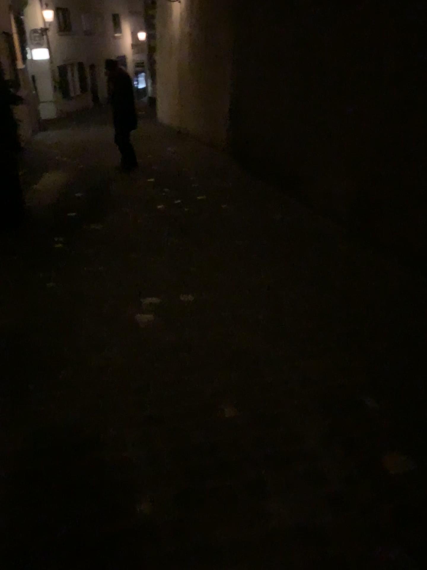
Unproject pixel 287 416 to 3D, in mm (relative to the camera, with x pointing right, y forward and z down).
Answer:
(311, 1978, 575)

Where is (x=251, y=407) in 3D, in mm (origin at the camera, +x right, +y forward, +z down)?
(167, 2035, 553)

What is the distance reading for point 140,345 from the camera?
2.52m

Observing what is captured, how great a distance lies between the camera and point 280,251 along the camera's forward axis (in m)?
3.74

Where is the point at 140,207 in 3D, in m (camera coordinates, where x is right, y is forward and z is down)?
(-0.76, 4.95, -0.75)

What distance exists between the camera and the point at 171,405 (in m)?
2.05

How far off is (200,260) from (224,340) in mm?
1208

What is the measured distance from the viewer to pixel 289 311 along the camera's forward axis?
282 cm

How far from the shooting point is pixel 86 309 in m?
2.92

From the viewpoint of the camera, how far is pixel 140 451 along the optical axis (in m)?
1.78

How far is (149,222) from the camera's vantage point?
4516 mm

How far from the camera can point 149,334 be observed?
2.63 meters

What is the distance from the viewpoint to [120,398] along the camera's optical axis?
6.85ft

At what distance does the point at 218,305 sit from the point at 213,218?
1.90m
